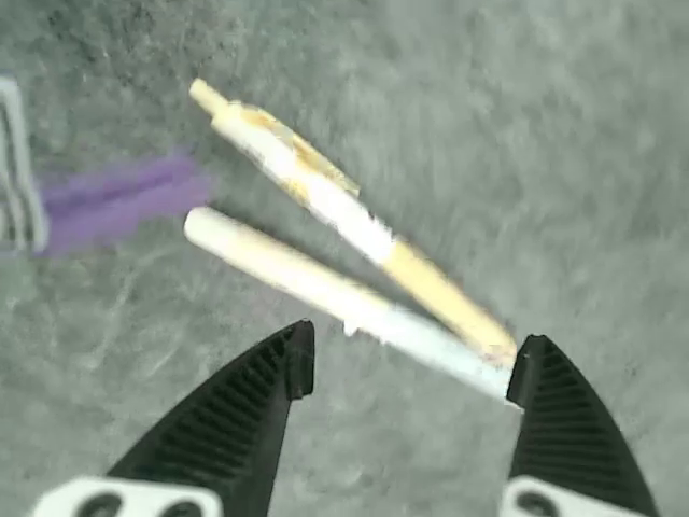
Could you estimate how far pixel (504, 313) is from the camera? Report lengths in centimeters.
Around 17.7cm
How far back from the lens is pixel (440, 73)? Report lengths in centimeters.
Around 15.0cm
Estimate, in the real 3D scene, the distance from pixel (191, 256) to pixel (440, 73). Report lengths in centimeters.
Around 10.3cm
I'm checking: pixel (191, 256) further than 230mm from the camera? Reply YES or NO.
NO
